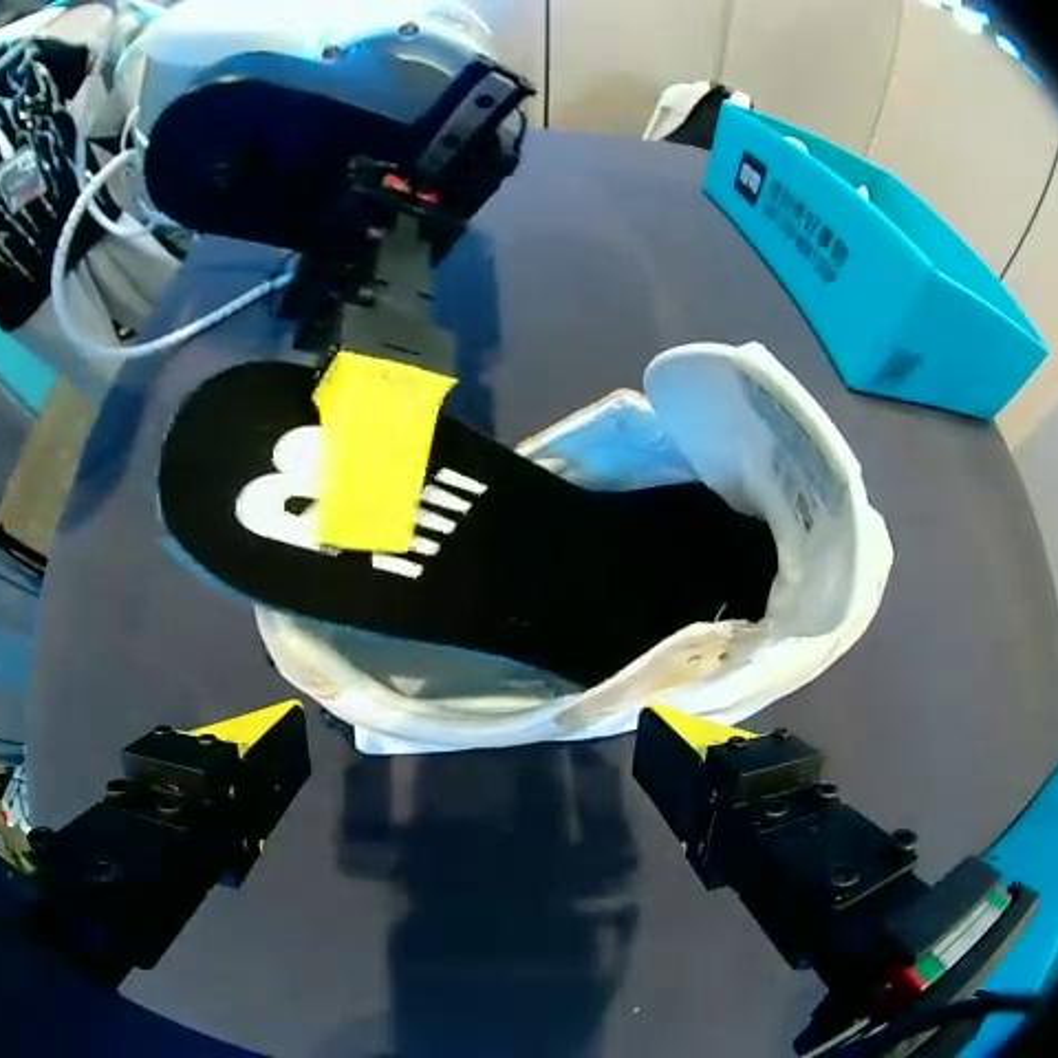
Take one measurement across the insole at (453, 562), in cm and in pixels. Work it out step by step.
True span ≈ 5.2 cm
Edges: (431, 640), (490, 439)
Span in the image = √((490 - 431)² + (640 - 439)²) = 209 px
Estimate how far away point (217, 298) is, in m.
0.35
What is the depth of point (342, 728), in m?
0.20
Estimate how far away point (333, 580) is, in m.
0.09
